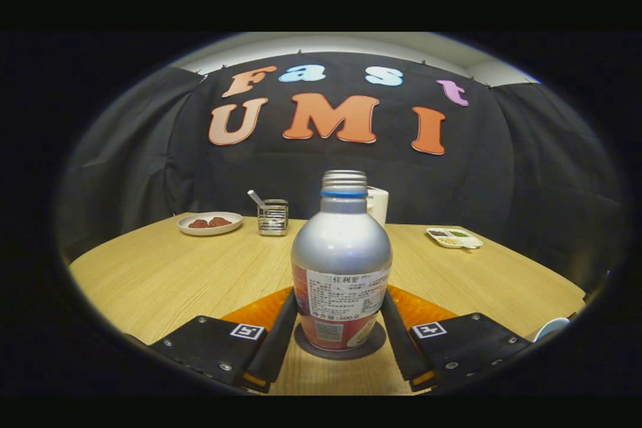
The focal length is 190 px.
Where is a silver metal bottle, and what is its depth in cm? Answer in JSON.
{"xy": [341, 261], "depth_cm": 9.8}
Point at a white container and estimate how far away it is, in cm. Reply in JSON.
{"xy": [378, 205], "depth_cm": 48.2}
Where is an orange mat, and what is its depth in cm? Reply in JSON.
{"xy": [257, 313], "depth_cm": 9.9}
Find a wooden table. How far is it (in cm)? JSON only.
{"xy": [173, 279], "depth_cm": 22.3}
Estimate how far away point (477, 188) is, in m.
0.695
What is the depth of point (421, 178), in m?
0.736
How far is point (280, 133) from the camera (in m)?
0.717
